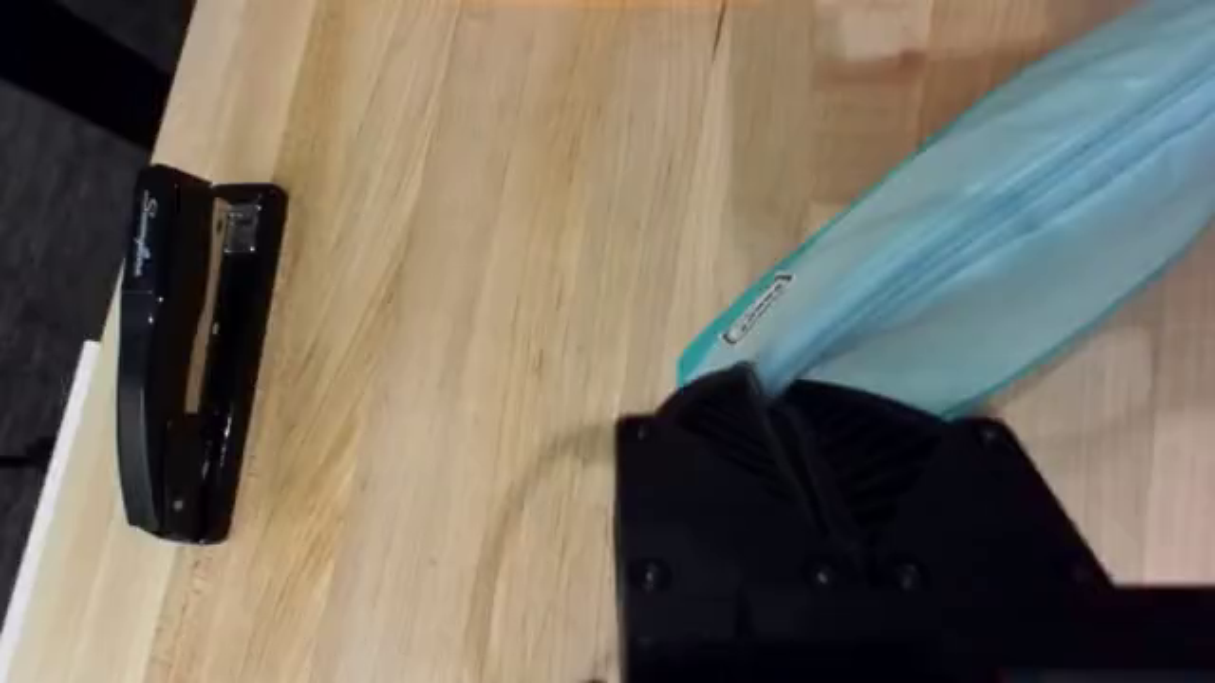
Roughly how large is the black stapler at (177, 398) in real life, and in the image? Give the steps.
Physical size ≈ 16.4 cm
Endpoints: (155, 533), (213, 186)
Size in pixels = √((213 - 155)² + (533 - 186)²) = 352 px
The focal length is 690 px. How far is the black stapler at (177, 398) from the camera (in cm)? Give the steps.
Distance from the camera = focal length × physical size / size in pixels = 690 × 16.4 / 352 = 32.1 cm
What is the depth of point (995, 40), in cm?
29.1
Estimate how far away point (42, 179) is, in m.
1.62
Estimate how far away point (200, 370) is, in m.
0.34
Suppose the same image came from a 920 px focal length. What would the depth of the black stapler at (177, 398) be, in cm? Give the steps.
Distance from the camera = focal length × physical size / size in pixels = 920 × 16.4 / 352 = 42.9 cm
